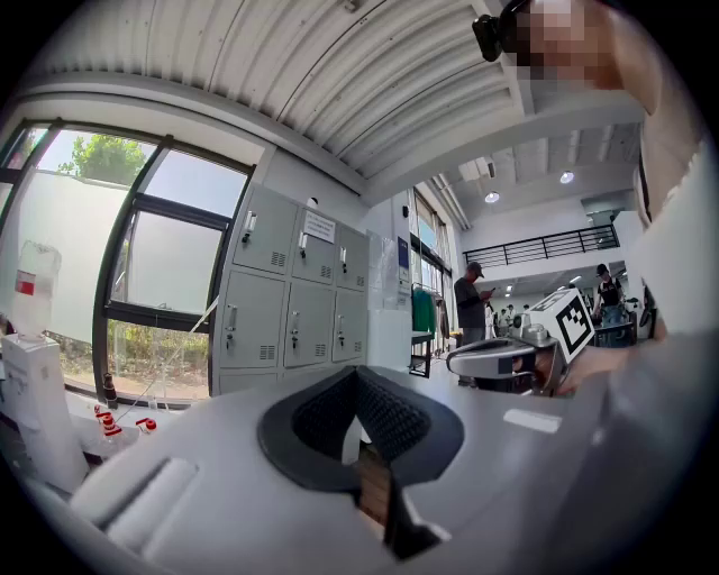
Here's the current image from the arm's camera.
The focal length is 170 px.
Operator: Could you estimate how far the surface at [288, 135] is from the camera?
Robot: 1.20 meters.
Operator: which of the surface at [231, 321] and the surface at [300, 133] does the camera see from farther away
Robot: The surface at [300, 133].
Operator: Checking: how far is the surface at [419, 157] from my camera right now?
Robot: 1.43 meters.
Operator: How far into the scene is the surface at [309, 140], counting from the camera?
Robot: 1.37 meters.
